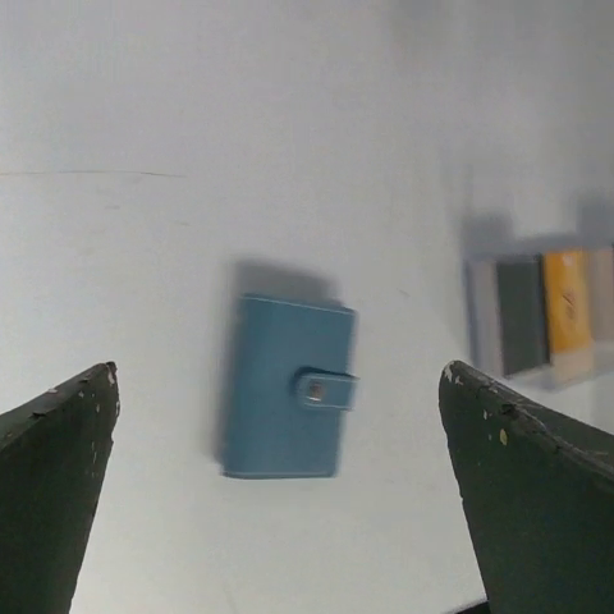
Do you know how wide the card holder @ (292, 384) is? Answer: Around 7.7 centimetres
